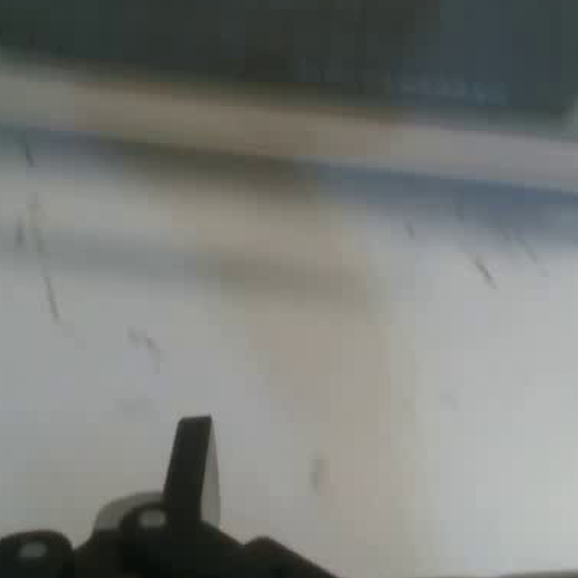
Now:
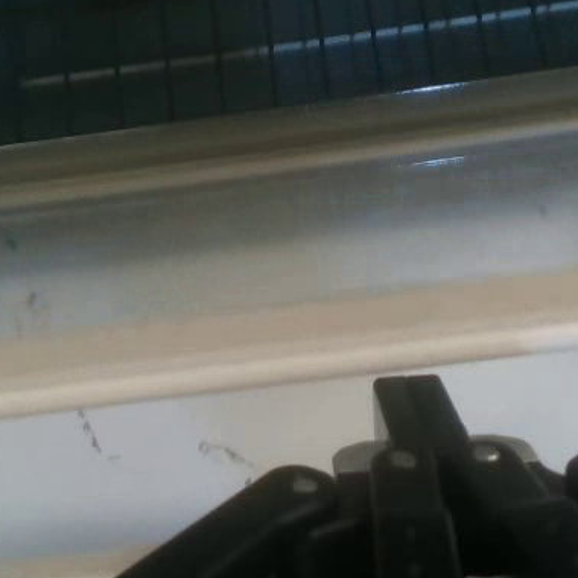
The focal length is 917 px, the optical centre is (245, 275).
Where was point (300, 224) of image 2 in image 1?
[234, 191]
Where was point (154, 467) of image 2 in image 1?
[86, 329]
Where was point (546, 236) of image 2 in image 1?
[402, 243]
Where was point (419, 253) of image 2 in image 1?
[311, 232]
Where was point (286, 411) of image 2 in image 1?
[189, 314]
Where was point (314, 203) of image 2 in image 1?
[248, 179]
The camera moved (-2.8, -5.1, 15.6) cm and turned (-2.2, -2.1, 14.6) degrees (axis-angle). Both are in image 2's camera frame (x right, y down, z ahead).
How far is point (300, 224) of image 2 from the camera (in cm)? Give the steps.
Same point in image 1: (234, 191)
Lens distortion: small
Without the rotation = (234, 191) rotated by (2.2, 2.1, -14.6) degrees = (242, 157)
Parallax in y = 157 − 224 = -67 px
Pixels from centre = 157 − 275 = -118 px
Depth = (focal length × move down − pixels from centre × move ahead) ÷ parallax = (917 × (-5.1) − (-118) × 15.6) ÷ (-67) = (-4676.7 − (-1840.8)) ÷ (-67) = -2835.9 ÷ (-67) = 42.3 cm
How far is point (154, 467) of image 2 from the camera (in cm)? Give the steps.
Same point in image 1: (86, 329)
Lens distortion: small
Without the rotation = (86, 329) rotated by (2.2, 2.1, -14.6) degrees = (135, 328)
Parallax in y = 328 − 467 = -139 px
Pixels from centre = 328 − 275 = 53 px
Depth = (focal length × move down − pixels from centre × move ahead) ÷ parallax = (917 × (-5.1) − 53 × 15.6) ÷ (-139) = (-4676.7 − 826.8) ÷ (-139) = -5503.5 ÷ (-139) = 39.6 cm
